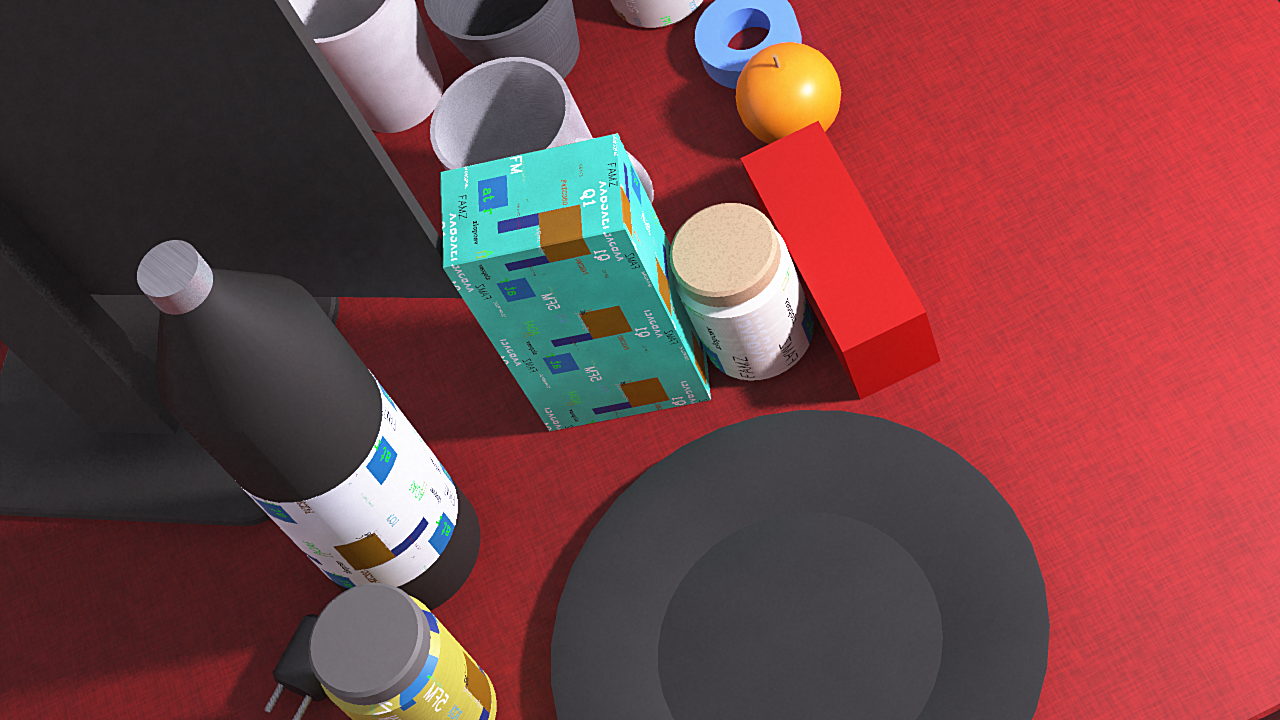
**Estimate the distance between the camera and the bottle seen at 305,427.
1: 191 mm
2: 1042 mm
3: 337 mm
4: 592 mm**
2

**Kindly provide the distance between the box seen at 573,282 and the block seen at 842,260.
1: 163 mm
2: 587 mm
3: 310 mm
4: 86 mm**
1

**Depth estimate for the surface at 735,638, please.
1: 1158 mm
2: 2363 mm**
1

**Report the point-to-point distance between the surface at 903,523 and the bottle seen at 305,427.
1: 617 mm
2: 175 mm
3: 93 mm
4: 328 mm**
4

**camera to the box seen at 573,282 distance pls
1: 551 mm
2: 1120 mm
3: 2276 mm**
2

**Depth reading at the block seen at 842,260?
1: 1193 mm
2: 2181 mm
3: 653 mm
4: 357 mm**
1

